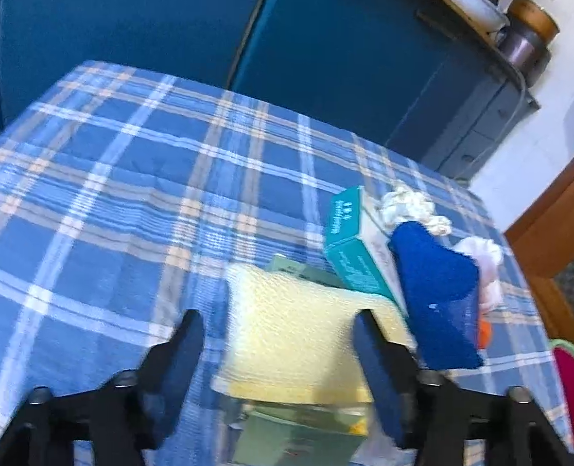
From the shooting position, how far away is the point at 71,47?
0.301 meters

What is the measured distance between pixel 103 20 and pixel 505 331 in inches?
23.29

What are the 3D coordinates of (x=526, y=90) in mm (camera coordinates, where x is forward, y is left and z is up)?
(853, -908, 538)

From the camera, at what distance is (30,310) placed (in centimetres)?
11.3

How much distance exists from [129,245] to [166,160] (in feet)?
0.259

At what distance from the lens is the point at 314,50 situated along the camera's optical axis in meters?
0.485

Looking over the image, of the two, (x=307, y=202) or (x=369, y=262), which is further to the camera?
(x=307, y=202)

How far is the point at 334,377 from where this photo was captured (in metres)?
0.114

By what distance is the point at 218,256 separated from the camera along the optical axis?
18.0cm

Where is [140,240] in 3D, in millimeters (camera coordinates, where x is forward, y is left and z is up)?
(165, 82, -4)

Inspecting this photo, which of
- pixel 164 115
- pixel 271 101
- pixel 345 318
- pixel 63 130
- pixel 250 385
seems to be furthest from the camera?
pixel 271 101

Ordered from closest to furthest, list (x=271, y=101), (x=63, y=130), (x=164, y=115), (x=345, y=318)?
(x=345, y=318), (x=63, y=130), (x=164, y=115), (x=271, y=101)

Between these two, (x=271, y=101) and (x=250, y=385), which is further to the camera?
(x=271, y=101)

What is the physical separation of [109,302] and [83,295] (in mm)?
15

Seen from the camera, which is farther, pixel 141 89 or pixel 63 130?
pixel 141 89

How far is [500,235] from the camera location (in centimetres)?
37.6

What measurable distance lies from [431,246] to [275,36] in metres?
0.437

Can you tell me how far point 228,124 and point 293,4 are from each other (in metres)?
0.288

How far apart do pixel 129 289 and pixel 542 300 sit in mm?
1483

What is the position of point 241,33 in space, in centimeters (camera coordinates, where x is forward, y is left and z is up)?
(41.0, 6.8, 30.2)

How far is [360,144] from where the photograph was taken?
0.351m

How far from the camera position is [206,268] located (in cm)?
17.2

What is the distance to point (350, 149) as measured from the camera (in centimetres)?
33.3
